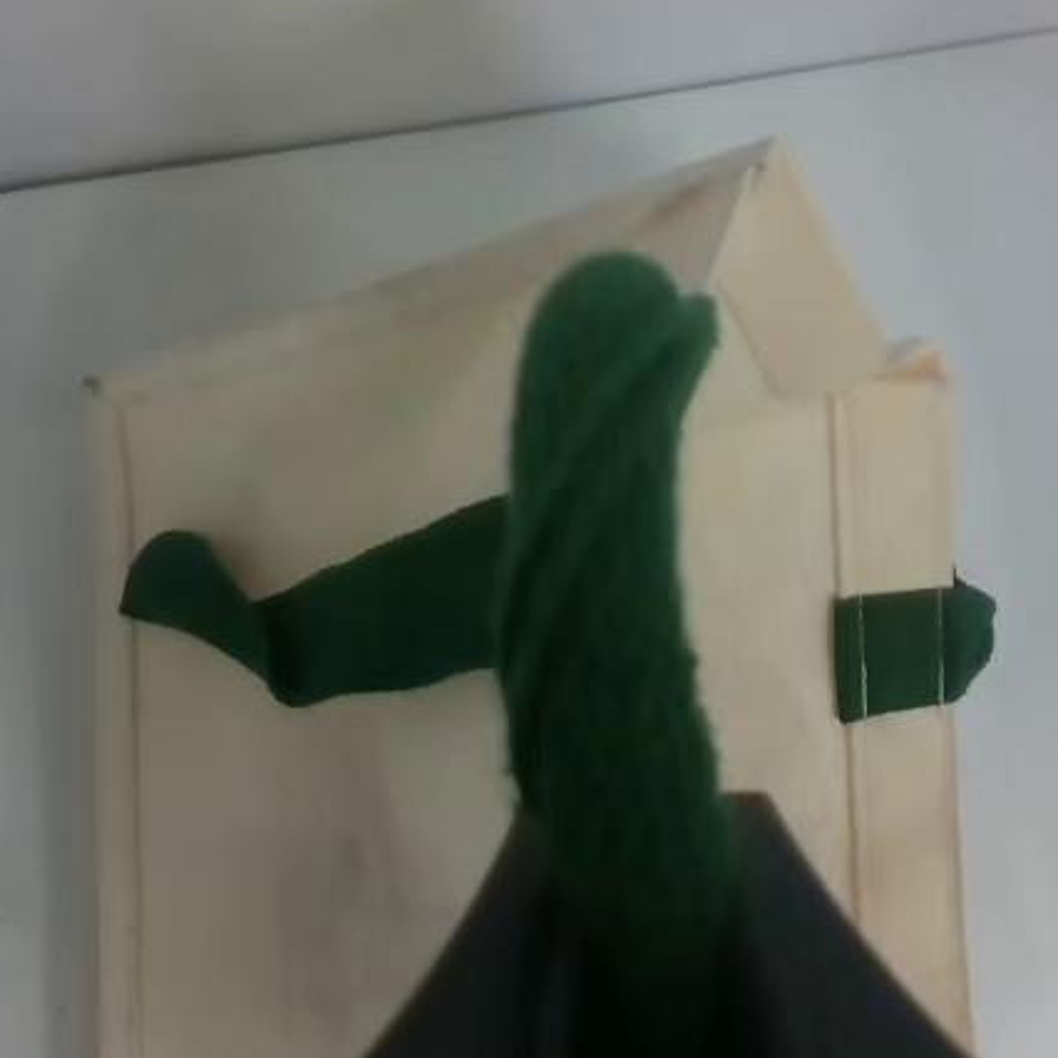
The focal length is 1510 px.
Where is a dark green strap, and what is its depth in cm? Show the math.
Pixel: (912, 646)
Edges: (906, 593), (924, 703)
Apparent size = sqrt((924 - 906)^2 + (703 - 593)^2) = 111 px
True size ≈ 3.6 cm
Distance from the camera = focal length * true size / apparent size = 1510 * 3.6 / 111 = 49.0 cm
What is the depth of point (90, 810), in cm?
47.6
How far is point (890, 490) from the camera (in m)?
0.507
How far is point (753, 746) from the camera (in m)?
0.469
